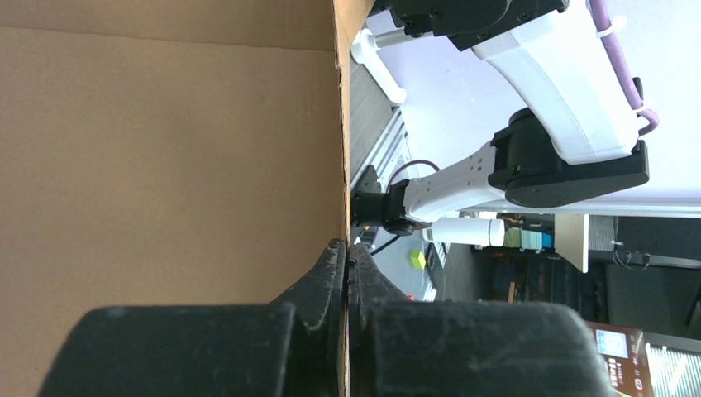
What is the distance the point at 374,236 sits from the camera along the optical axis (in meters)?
0.743

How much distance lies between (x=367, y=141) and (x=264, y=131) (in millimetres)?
545

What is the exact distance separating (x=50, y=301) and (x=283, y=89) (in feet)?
0.493

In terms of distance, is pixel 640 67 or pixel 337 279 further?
pixel 640 67

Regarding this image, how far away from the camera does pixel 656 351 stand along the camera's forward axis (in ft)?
12.167

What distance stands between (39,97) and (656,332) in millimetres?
6025

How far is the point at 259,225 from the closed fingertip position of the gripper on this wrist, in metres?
0.060

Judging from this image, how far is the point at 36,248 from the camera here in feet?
0.522

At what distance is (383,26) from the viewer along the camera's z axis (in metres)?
0.714

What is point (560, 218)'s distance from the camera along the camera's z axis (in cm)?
122.0

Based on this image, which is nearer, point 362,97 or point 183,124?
point 183,124

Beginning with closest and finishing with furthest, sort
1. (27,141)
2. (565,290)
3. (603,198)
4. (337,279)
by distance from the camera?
(337,279) → (27,141) → (603,198) → (565,290)

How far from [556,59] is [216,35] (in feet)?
0.649

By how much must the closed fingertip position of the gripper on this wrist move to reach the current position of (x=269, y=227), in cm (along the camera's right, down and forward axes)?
(-4.1, -0.4, 4.0)

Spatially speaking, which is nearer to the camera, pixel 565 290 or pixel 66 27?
pixel 66 27

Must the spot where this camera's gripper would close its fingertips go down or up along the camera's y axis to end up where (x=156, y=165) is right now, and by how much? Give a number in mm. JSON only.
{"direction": "up", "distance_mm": 36}

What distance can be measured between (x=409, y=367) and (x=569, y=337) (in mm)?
15

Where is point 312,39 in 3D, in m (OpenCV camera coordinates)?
(-0.022, -0.092, 0.202)

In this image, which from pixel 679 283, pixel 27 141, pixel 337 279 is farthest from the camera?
pixel 679 283

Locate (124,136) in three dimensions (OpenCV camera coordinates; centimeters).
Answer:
(-11.2, -3.2, 17.6)

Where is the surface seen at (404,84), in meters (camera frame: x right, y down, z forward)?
(0.124, -0.266, 0.816)

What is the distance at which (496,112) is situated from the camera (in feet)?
2.567

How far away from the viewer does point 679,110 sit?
633mm

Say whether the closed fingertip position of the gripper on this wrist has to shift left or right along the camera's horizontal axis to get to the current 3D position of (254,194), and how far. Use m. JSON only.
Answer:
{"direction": "left", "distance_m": 0.049}

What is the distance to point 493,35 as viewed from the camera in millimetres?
199

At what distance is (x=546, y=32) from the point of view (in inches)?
7.61

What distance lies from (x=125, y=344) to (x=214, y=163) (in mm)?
166
